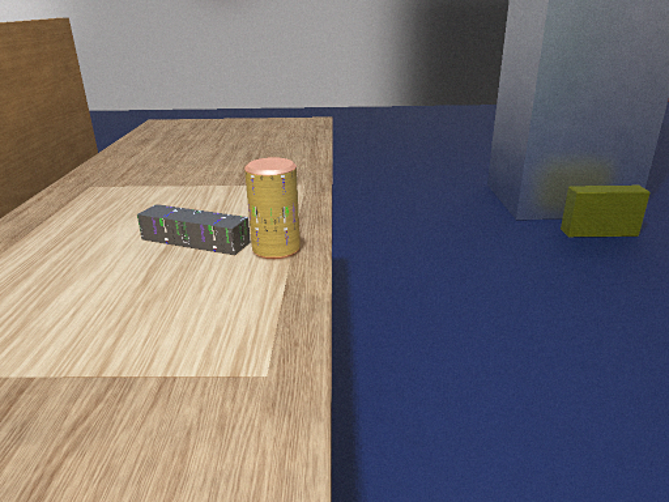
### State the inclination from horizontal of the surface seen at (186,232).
90 degrees

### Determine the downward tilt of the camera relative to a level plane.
26 degrees

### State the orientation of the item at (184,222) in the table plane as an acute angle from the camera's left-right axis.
21 degrees

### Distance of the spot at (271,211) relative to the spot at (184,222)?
136 millimeters

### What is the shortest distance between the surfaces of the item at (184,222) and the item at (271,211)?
11 millimeters

